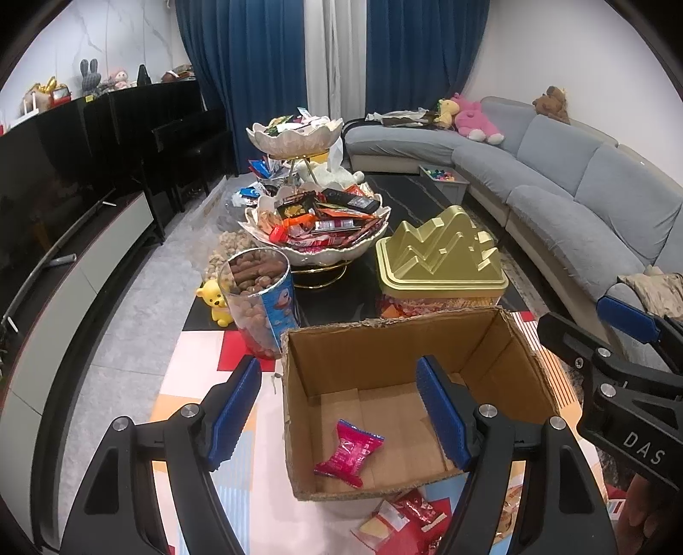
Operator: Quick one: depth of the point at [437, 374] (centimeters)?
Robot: 9.7 centimeters
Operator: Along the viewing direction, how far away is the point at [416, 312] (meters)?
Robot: 0.387 meters
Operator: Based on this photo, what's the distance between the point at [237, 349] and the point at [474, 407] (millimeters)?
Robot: 390 millimeters
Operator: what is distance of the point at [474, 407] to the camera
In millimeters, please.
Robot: 75 millimeters
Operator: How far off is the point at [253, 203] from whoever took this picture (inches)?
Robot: 24.9 inches
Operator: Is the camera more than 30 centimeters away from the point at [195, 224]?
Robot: yes
